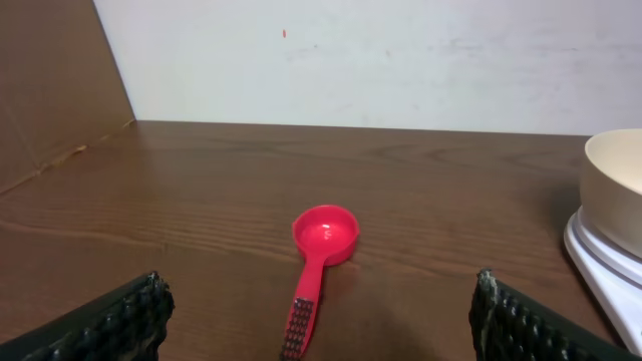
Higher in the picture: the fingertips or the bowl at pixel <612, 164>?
the bowl at pixel <612, 164>

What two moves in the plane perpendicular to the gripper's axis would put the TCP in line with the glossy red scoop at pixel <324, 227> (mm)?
right by 1 mm / down by 124 mm

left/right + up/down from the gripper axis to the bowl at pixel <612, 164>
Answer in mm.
right by 292 mm / down by 56 mm

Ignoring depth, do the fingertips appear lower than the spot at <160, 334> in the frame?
no

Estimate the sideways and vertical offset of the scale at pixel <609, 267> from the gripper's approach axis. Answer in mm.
right by 241 mm / down by 113 mm

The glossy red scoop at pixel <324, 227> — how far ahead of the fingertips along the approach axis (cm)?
22 cm

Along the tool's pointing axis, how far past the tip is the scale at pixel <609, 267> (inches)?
6 in

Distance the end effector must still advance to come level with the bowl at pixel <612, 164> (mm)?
230 mm

